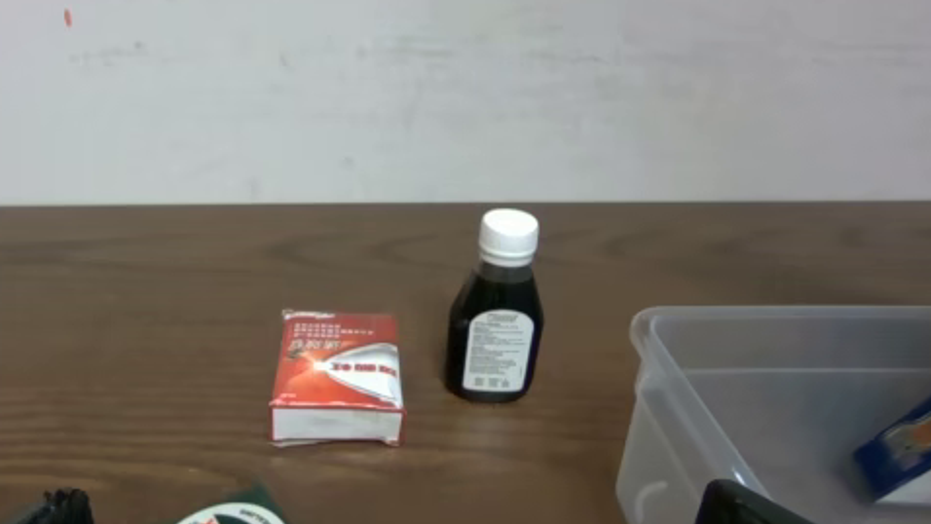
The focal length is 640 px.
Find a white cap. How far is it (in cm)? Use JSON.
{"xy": [507, 224], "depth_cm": 32.7}
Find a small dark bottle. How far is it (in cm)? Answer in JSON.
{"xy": [495, 312], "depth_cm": 34.1}
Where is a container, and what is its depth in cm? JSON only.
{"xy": [772, 382], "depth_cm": 28.6}
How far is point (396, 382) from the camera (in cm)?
34.1
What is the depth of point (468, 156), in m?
0.598
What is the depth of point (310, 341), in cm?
36.2
